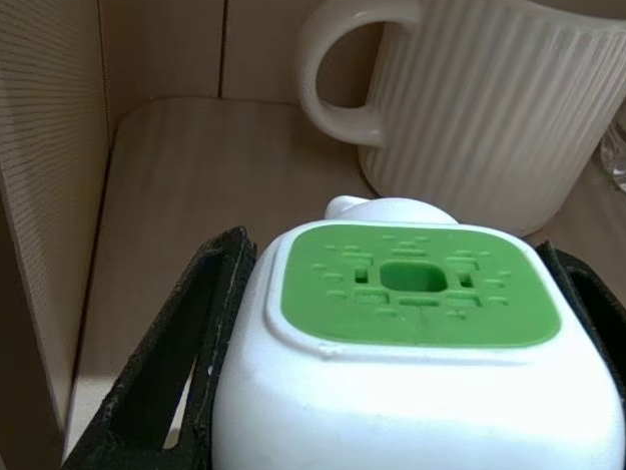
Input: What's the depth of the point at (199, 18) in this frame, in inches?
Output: Approx. 11.6in.
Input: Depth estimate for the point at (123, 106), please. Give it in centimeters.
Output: Approx. 30.4cm.
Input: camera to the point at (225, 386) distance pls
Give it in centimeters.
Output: Approx. 7.6cm.
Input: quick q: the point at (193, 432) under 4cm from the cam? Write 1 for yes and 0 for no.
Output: 0
